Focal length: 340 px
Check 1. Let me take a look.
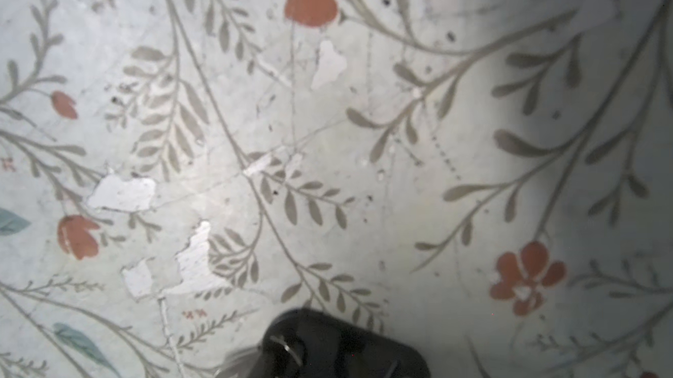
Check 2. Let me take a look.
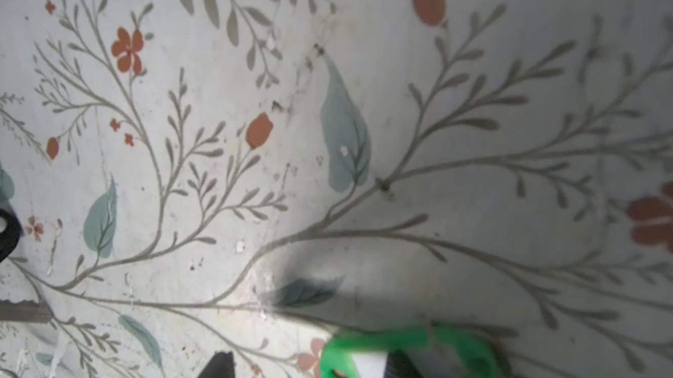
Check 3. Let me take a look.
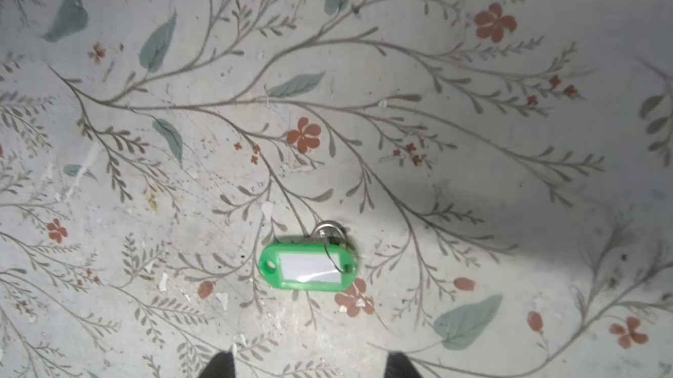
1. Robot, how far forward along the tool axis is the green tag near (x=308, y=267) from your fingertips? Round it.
6 cm
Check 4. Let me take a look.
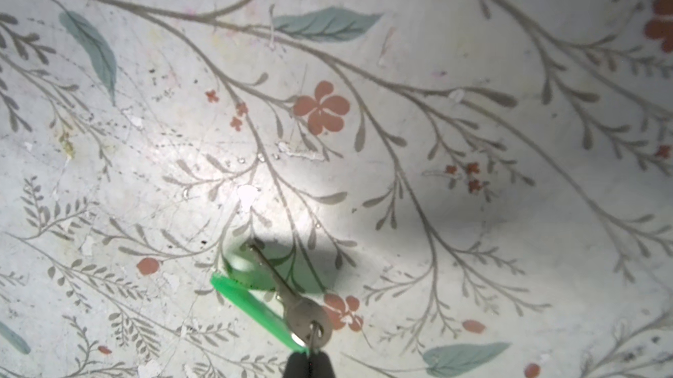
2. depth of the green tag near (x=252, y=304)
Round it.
13 cm
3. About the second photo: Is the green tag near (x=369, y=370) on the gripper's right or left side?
right
